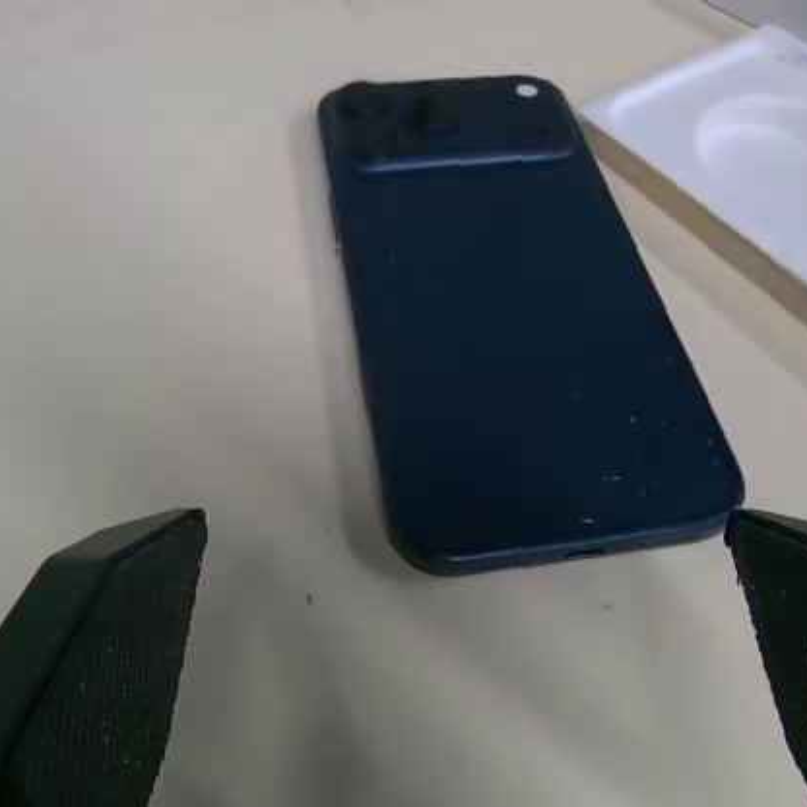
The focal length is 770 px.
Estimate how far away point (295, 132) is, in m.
0.223
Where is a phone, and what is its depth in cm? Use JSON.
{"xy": [546, 431], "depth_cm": 15.3}
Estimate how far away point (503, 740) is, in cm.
12.9
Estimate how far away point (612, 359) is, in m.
0.165
